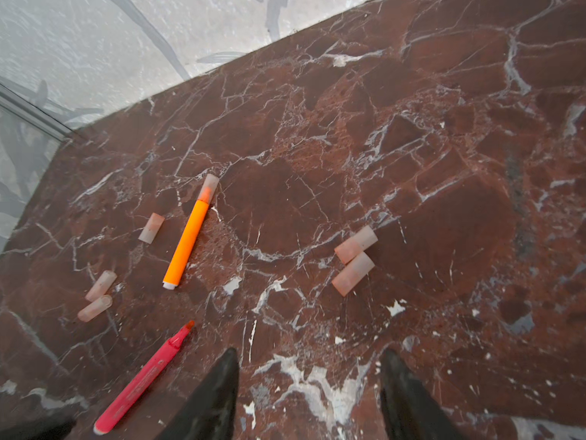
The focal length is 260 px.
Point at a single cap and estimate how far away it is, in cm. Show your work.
Pixel: (152, 226)
Edge pixels: (144, 241), (158, 215)
Size in pixels = √((158 - 144)² + (241 - 215)²) = 30 px
Physical size ≈ 3.6 cm
Depth = focal length × physical size / size in pixels = 260 × 3.6 / 30 = 31.2 cm
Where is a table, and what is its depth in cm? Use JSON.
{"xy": [465, 140], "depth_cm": 23.1}
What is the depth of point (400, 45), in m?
0.31
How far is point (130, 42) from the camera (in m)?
0.47
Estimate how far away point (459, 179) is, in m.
0.22
